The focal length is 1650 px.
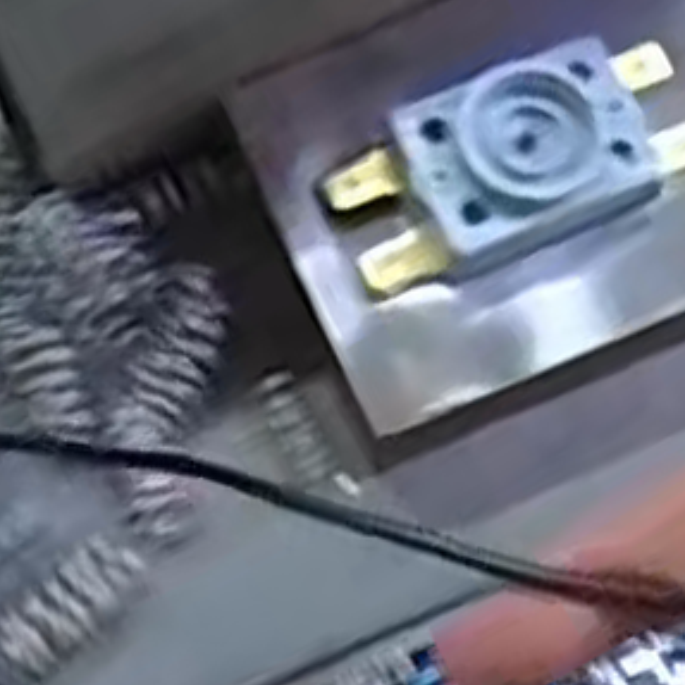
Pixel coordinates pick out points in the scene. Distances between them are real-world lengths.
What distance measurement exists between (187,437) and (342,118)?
6.0cm

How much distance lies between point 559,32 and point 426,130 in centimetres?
3.7

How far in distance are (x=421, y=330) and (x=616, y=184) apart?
3.9 cm

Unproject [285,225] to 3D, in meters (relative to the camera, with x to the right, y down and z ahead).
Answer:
(-0.009, -0.019, 0.274)

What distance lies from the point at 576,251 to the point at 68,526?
97 millimetres

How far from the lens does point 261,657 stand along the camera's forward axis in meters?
0.284

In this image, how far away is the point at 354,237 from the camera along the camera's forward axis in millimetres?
274

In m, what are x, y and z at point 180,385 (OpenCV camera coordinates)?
(-0.028, 0.007, 0.282)

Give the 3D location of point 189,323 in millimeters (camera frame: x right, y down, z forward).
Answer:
(-26, -3, 283)

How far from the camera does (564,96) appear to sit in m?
0.266

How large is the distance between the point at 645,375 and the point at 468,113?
0.061 metres

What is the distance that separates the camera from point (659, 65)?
28.3 centimetres

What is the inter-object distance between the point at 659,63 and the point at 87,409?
11.3 centimetres

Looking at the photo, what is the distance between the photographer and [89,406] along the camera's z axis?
0.923 ft

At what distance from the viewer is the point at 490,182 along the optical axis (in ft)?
0.860

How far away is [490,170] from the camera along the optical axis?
10.31 inches

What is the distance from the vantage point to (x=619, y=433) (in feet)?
0.950

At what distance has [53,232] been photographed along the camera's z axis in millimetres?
286
